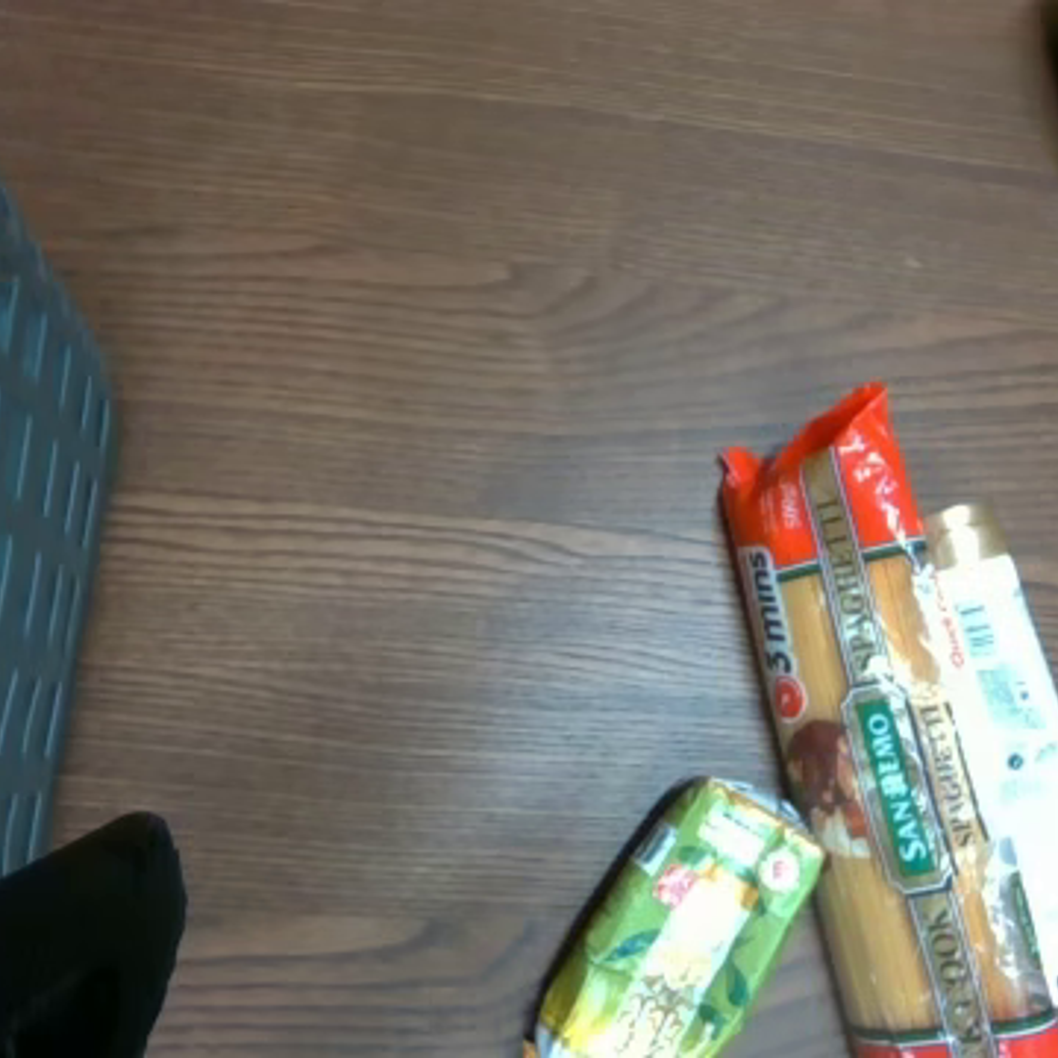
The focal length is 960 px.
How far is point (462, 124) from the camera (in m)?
0.458
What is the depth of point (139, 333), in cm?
40.8
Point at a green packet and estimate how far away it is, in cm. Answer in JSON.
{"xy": [668, 965], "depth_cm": 35.5}
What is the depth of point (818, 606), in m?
0.386
